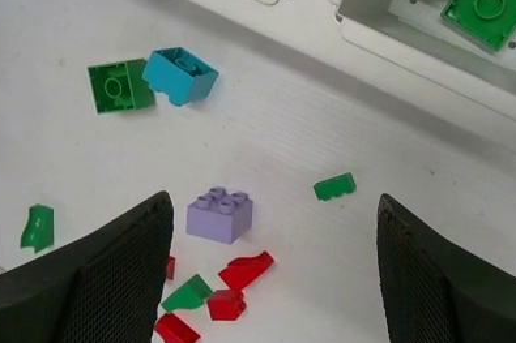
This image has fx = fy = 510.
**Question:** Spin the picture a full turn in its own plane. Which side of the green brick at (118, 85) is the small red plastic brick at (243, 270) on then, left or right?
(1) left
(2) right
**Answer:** (2)

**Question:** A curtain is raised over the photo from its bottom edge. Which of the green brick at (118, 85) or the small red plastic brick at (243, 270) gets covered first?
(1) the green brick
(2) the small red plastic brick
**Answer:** (2)

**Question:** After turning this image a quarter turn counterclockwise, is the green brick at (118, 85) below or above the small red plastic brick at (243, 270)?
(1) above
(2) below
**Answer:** (2)

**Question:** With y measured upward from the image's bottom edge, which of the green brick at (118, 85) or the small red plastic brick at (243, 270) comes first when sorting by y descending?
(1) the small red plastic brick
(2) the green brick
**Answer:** (2)

